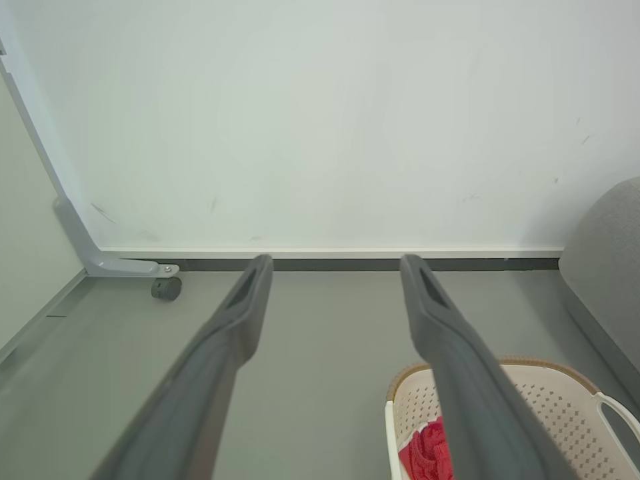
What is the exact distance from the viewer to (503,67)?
1.885 ft

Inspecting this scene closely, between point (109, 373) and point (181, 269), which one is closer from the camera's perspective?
point (109, 373)

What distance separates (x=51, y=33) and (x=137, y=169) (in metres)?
0.259

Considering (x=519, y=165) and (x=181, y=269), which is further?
(x=181, y=269)

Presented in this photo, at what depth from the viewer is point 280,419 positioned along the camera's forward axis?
0.541 metres

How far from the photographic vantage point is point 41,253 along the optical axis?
63.0 cm

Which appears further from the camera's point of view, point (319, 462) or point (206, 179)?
point (206, 179)

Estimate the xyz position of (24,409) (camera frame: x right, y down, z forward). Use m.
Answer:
(-0.524, 0.299, 0.553)

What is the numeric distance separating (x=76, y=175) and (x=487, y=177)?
88.2 cm

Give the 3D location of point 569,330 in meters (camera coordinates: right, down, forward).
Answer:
(0.544, 0.196, 0.659)

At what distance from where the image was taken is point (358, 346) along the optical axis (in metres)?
0.661

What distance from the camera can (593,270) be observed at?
0.569m

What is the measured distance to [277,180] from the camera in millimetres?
707

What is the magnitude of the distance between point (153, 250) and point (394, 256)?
23.34 inches

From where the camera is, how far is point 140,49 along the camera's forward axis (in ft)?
1.876

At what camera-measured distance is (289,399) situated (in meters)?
0.571

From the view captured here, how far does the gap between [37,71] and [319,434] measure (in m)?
0.806

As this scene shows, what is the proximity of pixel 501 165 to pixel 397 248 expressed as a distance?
0.960ft

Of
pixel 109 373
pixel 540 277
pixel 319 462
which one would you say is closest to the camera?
pixel 319 462

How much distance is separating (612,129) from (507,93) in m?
0.255

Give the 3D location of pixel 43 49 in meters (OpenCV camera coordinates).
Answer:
(-0.480, -0.333, 0.567)

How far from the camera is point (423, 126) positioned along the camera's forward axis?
0.638 m

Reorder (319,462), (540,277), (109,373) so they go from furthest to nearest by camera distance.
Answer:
(540,277) > (109,373) > (319,462)
